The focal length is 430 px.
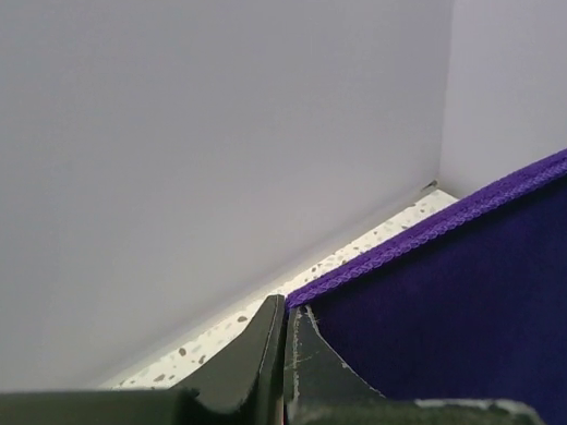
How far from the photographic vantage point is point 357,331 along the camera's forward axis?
0.466ft

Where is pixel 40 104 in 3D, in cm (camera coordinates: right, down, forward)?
(-30.1, -13.4, 55.2)

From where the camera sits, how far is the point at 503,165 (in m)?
0.912

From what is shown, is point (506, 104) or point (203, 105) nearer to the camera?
point (203, 105)

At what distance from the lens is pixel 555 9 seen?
27.24 inches

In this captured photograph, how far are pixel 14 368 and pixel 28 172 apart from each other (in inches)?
13.50

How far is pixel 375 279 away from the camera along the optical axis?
141 mm

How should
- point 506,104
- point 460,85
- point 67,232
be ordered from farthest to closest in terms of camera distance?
1. point 460,85
2. point 506,104
3. point 67,232

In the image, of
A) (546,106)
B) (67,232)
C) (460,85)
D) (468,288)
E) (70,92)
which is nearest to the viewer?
(468,288)

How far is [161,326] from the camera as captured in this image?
822 millimetres

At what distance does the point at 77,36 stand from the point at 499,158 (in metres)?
0.821

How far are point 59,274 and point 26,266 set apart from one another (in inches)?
1.82

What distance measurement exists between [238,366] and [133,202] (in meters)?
0.631

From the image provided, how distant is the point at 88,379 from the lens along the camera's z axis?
2.580 ft

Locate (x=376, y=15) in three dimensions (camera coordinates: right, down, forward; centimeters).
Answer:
(16.6, -34.9, 75.9)

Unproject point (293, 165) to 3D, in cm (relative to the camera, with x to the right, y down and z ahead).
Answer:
(2.1, -8.9, 81.2)

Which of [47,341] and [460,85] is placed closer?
[47,341]

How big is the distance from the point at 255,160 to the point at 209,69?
17.8cm

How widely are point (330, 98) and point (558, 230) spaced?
0.653 meters

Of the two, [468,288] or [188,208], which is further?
[188,208]

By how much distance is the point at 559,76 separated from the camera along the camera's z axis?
729mm

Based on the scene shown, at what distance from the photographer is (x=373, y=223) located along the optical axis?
1.006m

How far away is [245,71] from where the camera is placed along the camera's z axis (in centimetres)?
67.3
